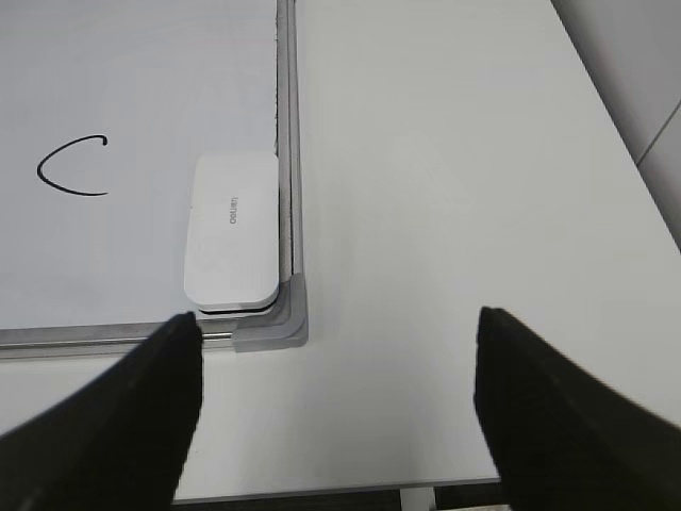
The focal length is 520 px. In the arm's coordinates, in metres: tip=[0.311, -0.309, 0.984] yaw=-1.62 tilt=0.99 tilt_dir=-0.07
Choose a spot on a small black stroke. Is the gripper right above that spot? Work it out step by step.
Small black stroke: pixel (104, 141)
Where the gripper would land: (320, 478)
Error right in the image: about -0.179 m
Error up in the image: about 0.262 m
Image right, in the arm's axes = (cos(yaw), sin(yaw)) = (cos(-1.62), sin(-1.62)) = (-0.049, -0.999)
Image up, in the arm's axes = (-sin(yaw), cos(yaw)) = (0.999, -0.049)
Move = error right * image right + error up * image up = -0.179 * (-0.049, -0.999) + 0.262 * (0.999, -0.049) = (0.271, 0.166) m
New position = tip + move = (0.311, -0.309) + (0.271, 0.166) = (0.582, -0.143) m
Distance to move = sqrt(0.271^2 + 0.166^2) = 0.318 m
Lined up (within 0.02 m)? 0.318 >= 0.02, so no
